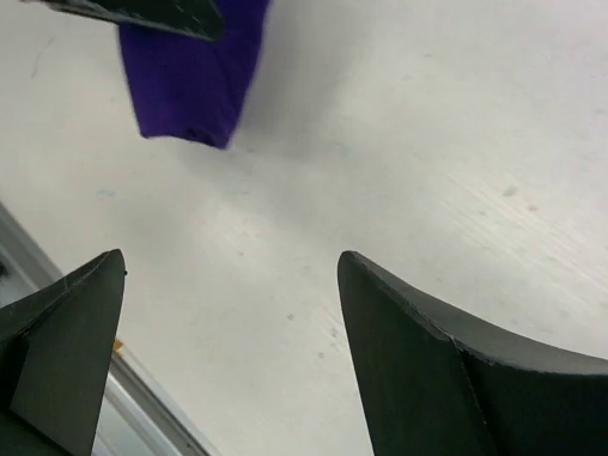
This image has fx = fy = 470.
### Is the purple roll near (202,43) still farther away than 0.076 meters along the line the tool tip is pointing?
yes

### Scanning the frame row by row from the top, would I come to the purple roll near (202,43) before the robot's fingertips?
yes

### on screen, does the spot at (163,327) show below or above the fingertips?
below

